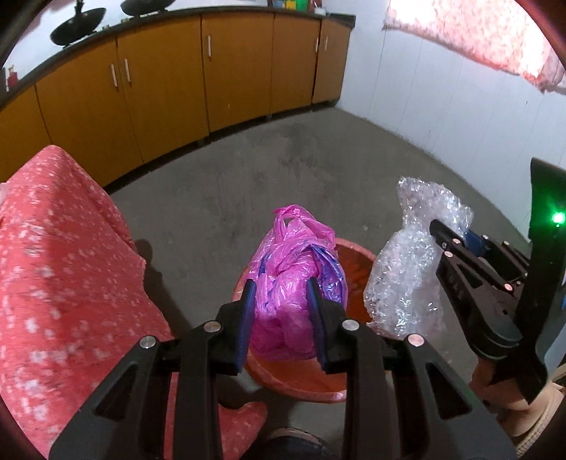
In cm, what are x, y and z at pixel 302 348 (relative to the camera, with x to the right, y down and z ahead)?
(1.2, 7.1, 11.7)

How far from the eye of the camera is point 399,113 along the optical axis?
1264mm

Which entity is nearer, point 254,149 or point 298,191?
point 298,191

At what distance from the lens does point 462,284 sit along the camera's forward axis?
3.67 inches

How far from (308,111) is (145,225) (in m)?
1.385

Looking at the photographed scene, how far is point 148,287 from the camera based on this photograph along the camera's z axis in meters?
0.582

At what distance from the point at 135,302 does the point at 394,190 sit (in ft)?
3.501

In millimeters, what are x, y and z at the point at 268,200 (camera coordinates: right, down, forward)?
(-57, -119, 848)

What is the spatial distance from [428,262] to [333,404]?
477 mm

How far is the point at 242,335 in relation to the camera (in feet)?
0.261

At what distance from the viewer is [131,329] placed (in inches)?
7.65

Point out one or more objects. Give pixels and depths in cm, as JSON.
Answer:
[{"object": "crumpled pink plastic bag", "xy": [293, 279], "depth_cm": 12.8}, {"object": "bubble wrap", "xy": [406, 268], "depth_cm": 16.1}, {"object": "orange-lined bin", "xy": [353, 262], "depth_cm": 39.2}]

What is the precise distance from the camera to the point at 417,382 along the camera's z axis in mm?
46

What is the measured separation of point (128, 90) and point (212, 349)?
1.017 meters

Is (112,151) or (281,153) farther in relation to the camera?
(281,153)

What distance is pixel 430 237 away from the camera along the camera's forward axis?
167mm

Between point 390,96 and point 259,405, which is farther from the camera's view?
point 390,96

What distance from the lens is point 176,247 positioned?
2.249ft
